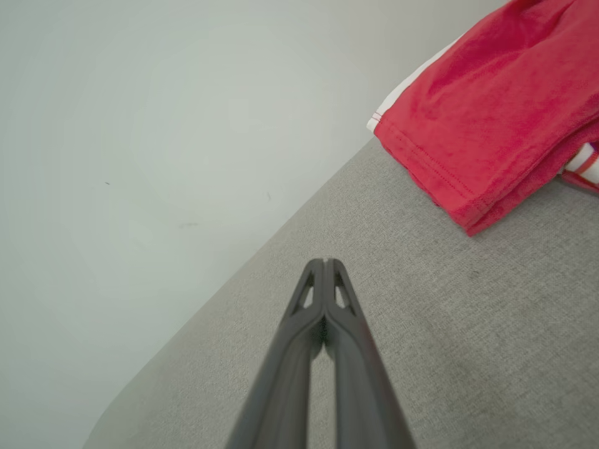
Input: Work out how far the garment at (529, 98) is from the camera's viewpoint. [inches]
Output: Maybe 6.2 in.
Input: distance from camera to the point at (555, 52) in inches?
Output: Roughly 6.1 in from the viewpoint.
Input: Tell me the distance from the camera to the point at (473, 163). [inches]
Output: Roughly 6.7 in.
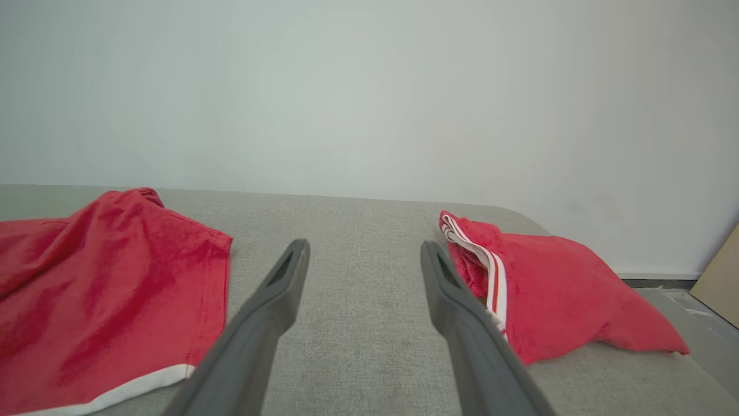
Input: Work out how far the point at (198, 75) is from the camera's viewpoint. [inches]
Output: Maybe 22.1 in.
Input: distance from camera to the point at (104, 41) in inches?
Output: Roughly 20.7 in from the viewpoint.
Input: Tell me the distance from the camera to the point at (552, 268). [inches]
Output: Roughly 11.4 in.
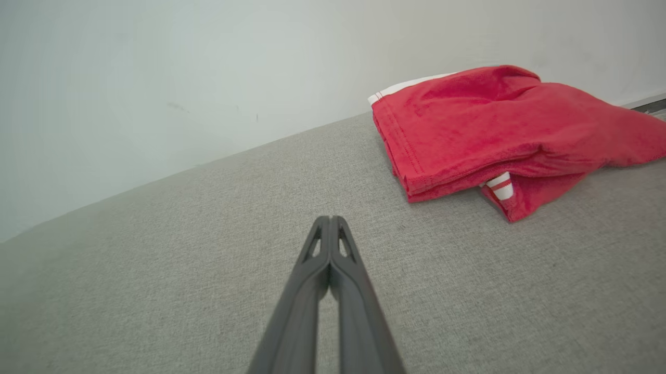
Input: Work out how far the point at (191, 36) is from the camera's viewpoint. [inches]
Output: Maybe 20.1 in.
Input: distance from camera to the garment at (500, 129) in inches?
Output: Roughly 8.0 in from the viewpoint.
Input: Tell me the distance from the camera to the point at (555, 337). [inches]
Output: Roughly 5.3 in.
